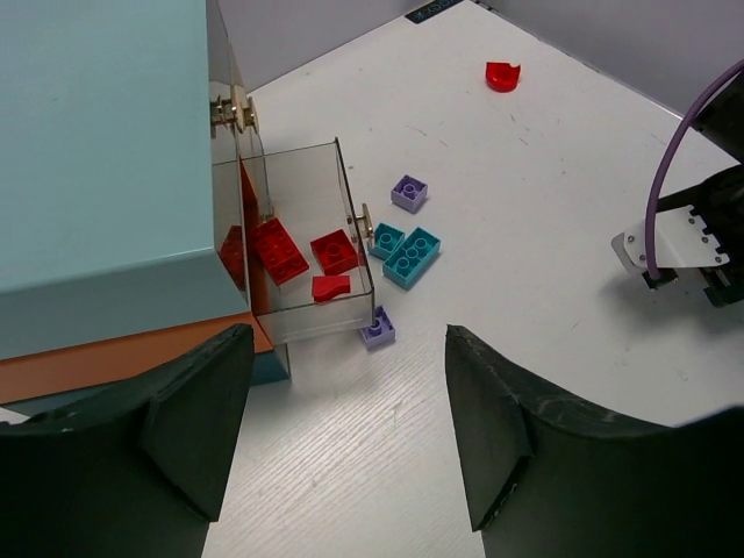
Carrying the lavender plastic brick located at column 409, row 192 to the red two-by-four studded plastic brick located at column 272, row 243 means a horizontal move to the left in the frame.
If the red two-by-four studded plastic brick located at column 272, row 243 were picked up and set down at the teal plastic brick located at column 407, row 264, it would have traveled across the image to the right.
